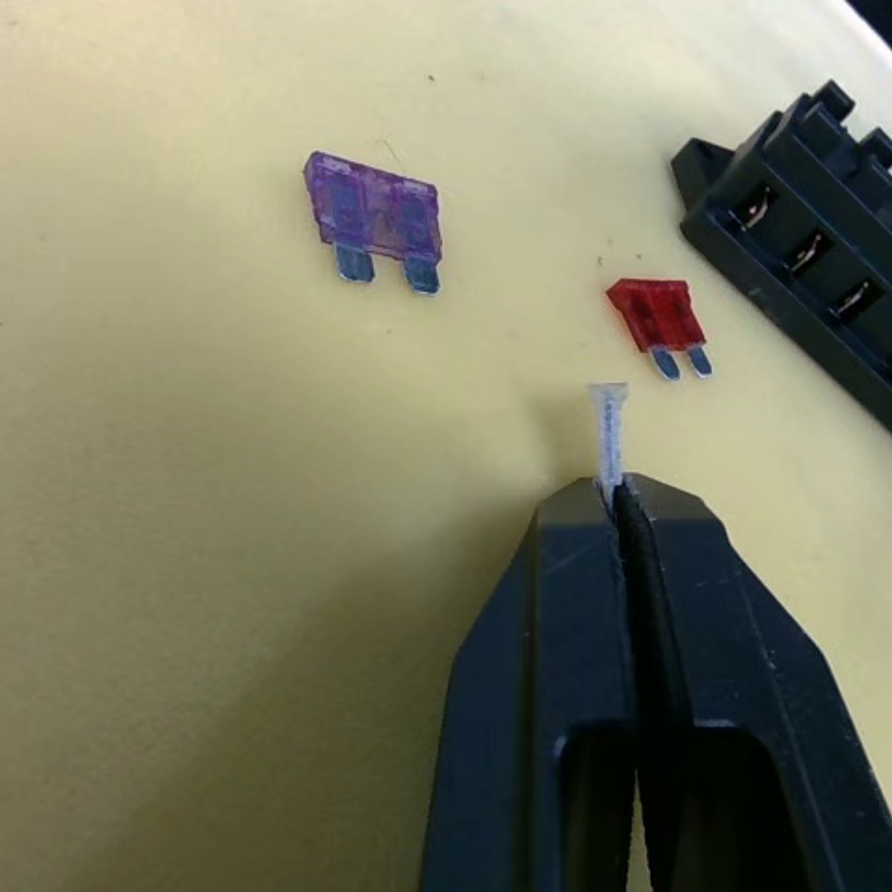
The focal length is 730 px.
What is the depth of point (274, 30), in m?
0.123
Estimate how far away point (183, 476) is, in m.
0.077
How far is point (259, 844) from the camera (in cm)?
6.6
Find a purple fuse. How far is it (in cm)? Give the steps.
Location: (368, 209)
Endpoints: (314, 212), (439, 234)
Apparent size = √((439 - 314)² + (234 - 212)²) = 127 px
Actual size ≈ 1.9 cm
Depth = focal length × actual size / apparent size = 730 × 1.9 / 127 = 10.9 cm
